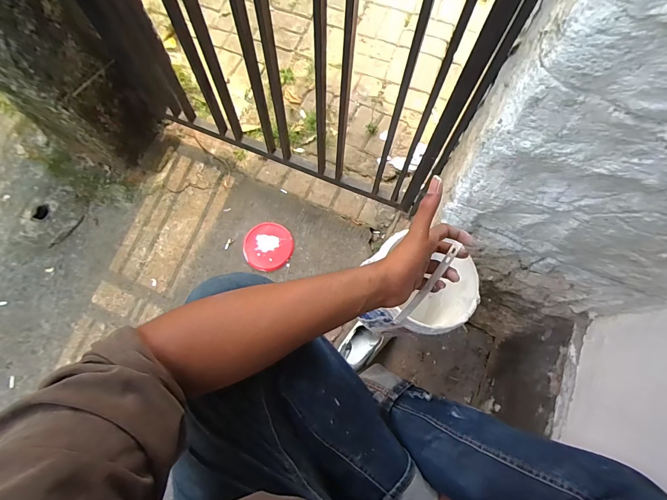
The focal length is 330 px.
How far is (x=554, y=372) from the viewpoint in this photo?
30.18 inches

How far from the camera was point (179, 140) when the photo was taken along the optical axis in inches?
53.67

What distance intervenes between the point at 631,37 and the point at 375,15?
1616mm

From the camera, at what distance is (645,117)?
347 millimetres

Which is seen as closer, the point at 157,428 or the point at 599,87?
the point at 157,428

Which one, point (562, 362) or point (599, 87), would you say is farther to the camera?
point (562, 362)

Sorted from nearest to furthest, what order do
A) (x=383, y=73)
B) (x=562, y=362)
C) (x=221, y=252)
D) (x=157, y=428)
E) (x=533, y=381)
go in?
(x=157, y=428)
(x=562, y=362)
(x=533, y=381)
(x=221, y=252)
(x=383, y=73)

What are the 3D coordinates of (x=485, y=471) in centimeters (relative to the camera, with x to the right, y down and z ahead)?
(20.0, 29.3, 43.6)

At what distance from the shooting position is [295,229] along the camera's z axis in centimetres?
126.5

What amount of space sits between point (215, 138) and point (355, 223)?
2.130 feet

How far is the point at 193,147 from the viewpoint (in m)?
1.36

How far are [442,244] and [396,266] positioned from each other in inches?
5.78

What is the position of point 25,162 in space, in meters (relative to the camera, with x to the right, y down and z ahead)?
(-1.254, -0.353, 1.345)

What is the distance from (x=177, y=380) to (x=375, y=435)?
0.28 metres

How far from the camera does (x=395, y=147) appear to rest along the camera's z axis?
4.598ft

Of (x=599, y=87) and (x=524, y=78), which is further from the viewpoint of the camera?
(x=524, y=78)

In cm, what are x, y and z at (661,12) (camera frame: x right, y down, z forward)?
(25.9, -18.8, 27.2)

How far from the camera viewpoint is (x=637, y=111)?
344mm

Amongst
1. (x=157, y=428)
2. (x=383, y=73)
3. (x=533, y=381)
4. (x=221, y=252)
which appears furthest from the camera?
(x=383, y=73)

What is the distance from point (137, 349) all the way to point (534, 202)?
21.78 inches

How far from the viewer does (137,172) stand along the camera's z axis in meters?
1.32

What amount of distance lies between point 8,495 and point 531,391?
96.1 cm

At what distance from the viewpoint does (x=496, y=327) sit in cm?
104.3
